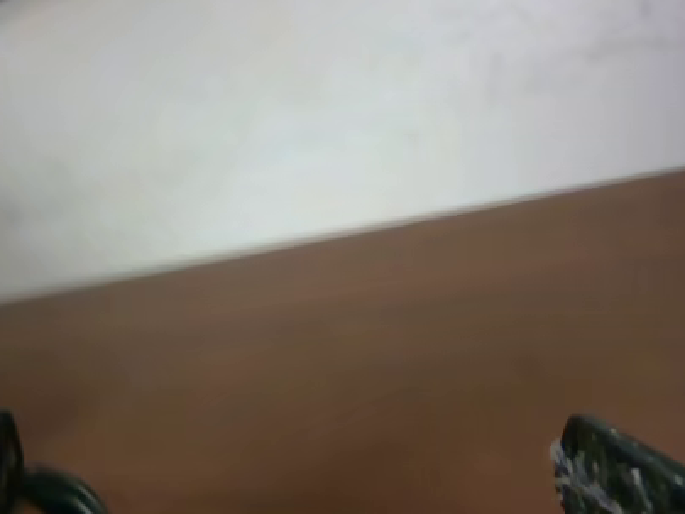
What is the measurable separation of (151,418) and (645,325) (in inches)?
14.82

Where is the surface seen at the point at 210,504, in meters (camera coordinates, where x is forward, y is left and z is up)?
(0.348, 0.085, -0.159)

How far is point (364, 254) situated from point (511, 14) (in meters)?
0.275

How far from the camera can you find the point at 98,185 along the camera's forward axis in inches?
27.71

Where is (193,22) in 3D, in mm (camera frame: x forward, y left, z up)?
(581, 163, 256)

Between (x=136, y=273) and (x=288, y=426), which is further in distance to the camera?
(x=136, y=273)

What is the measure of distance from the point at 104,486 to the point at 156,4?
48.6cm

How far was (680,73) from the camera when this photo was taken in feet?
1.768

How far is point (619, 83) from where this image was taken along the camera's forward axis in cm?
55.0

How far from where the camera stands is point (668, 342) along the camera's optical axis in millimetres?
371

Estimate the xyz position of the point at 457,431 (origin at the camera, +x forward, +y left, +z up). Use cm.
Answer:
(35.0, -7.0, -10.8)

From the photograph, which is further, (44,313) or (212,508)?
(44,313)

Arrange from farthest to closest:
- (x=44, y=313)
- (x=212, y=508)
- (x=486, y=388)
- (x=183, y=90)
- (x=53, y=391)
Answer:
(x=44, y=313) > (x=183, y=90) > (x=53, y=391) > (x=486, y=388) > (x=212, y=508)

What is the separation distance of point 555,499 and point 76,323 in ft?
1.884

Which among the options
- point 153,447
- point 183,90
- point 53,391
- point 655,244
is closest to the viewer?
point 153,447

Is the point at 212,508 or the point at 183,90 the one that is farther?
the point at 183,90

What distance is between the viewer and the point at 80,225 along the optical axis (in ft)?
2.436

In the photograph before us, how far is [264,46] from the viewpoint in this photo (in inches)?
22.93

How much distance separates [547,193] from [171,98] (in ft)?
1.429

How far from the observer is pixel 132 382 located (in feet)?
1.647

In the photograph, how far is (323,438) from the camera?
0.374 meters

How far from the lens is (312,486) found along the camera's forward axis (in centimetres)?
34.1

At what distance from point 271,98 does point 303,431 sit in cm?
37.9
